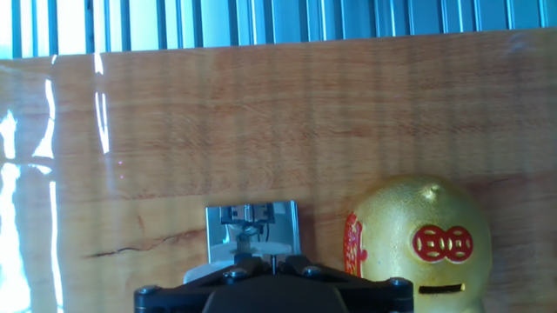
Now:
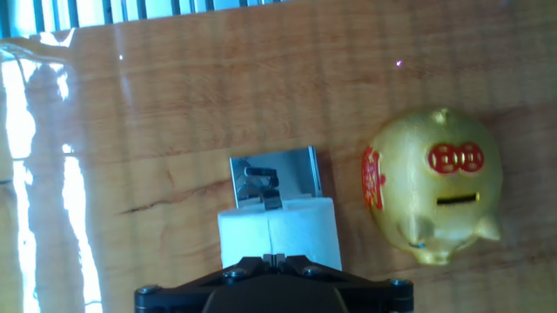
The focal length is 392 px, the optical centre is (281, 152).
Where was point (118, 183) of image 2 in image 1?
[86, 224]
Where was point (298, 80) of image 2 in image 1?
[286, 128]
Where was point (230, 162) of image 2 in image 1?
[206, 211]
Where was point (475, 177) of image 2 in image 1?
[462, 267]
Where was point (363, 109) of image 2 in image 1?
[352, 164]
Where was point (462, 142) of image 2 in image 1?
[450, 226]
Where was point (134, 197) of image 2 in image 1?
[101, 241]
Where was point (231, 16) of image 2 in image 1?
[220, 55]
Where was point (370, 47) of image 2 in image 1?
[364, 98]
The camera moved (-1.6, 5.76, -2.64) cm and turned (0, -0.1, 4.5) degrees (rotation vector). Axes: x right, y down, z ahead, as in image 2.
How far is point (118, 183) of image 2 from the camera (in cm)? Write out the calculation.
Match in image 1: (86, 224)
Lens distortion: small
Without the rotation = (86, 224) rotated by (0, 0.1, -4.5) degrees = (93, 239)
Parallax in y = 239 − 183 = 56 px
Pixels from centre = 239 − 152 = 87 px
Depth = (focal length × move down − pixels from centre × move ahead) / parallax = (392 × 5.76 − 87 × (-2.64)) / 56 = (2257.92 − (-229.68)) / 56 = 2487.6 / 56 = 44.4 cm
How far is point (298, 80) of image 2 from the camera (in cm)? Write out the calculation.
Match in image 1: (286, 128)
Lens distortion: small
Without the rotation = (286, 128) rotated by (0, 0.1, -4.5) degrees = (285, 128)
Parallax in y = 128 − 80 = 48 px
Pixels from centre = 128 − 152 = -24 px
Depth = (focal length × move down − pixels from centre × move ahead) / parallax = (392 × 5.76 − (-24) × (-2.64)) / 48 = (2257.92 − 63.36) / 48 = 2194.56 / 48 = 45.7 cm
